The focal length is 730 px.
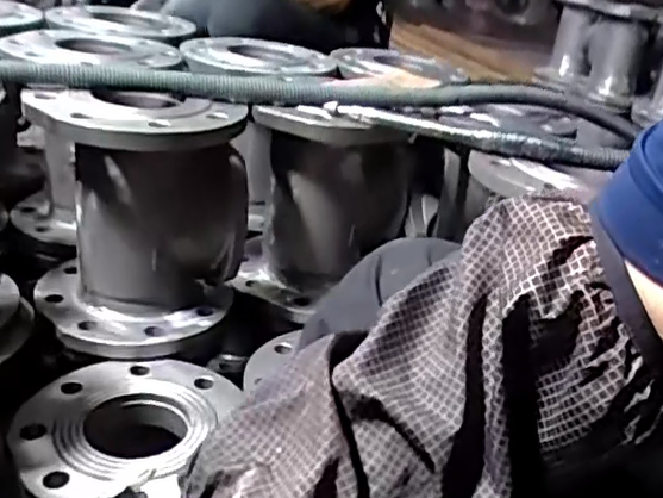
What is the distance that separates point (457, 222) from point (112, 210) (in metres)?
0.365

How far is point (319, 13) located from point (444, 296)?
107.5cm

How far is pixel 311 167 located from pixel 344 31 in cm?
72.7

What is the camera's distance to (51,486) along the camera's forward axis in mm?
550

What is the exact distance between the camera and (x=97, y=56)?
81.0 cm

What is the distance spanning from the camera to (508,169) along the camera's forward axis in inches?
24.42

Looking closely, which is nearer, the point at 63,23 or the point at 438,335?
the point at 438,335

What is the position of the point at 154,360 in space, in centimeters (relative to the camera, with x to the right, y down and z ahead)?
(-16.8, 10.6, 69.9)

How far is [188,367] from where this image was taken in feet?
2.317

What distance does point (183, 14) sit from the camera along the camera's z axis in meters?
1.143

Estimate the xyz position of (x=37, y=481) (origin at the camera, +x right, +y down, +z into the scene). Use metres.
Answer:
(-0.218, 0.173, 0.551)

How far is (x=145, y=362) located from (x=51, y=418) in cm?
10.5

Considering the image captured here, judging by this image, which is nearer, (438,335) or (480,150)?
(438,335)

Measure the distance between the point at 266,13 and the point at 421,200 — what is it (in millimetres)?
595

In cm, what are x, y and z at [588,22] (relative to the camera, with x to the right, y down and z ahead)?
(63.0, -55.6, 176.4)

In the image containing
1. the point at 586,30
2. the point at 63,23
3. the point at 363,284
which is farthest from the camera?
the point at 586,30

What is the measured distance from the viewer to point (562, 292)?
10.02 inches

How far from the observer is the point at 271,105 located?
701 mm

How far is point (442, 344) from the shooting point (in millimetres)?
293

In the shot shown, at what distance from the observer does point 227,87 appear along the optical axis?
26.91 inches

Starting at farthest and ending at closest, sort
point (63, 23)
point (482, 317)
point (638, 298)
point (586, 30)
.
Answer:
point (586, 30), point (63, 23), point (482, 317), point (638, 298)

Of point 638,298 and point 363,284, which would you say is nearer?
point 638,298
